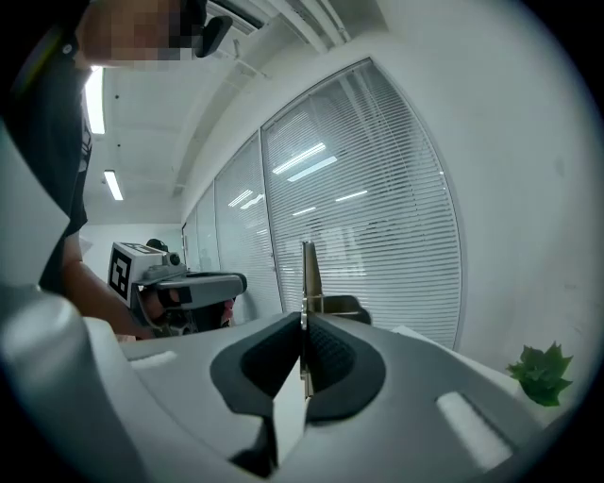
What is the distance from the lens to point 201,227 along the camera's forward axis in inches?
94.07

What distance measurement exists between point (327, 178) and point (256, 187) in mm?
724

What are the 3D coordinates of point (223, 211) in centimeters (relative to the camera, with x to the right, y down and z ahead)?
(-103.7, -36.1, 171.0)

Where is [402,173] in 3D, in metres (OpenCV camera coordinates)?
(0.489, -0.325, 0.578)

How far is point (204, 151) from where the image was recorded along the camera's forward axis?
91.70 inches

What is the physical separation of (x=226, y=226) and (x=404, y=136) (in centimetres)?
189.8

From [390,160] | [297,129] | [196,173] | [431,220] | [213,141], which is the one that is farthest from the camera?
[196,173]

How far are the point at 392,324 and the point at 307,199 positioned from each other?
901 millimetres

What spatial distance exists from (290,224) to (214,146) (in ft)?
7.242

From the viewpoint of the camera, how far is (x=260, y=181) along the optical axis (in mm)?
1207

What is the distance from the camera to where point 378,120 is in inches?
23.78

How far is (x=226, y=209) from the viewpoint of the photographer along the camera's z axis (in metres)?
1.634

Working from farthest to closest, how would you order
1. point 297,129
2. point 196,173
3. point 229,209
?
point 196,173
point 229,209
point 297,129

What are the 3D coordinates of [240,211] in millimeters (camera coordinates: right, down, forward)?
(-664, -294, 1435)

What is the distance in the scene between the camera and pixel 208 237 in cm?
213.8

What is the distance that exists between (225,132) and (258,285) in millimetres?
2213

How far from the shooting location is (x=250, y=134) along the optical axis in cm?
125.6

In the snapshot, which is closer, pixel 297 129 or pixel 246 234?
pixel 297 129

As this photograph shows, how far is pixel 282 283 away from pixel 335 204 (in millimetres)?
729

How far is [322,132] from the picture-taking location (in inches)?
32.44

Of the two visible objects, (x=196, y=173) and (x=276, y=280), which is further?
(x=196, y=173)

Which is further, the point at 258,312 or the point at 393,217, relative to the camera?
the point at 258,312

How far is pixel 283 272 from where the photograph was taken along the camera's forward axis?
1094 millimetres
